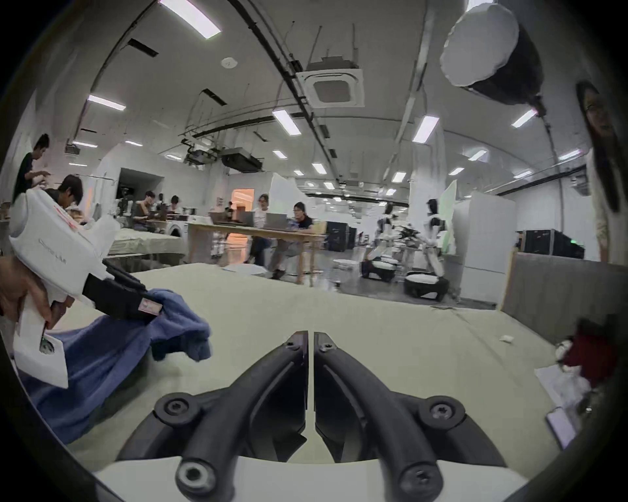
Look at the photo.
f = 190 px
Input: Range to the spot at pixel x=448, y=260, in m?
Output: Somewhere near 2.96 metres.
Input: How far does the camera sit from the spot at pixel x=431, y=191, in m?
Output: I'd say 4.85 metres.
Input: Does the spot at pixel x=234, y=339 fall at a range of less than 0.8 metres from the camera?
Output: Yes
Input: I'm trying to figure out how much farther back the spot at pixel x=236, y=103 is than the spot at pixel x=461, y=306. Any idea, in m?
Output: Close to 2.61 metres.
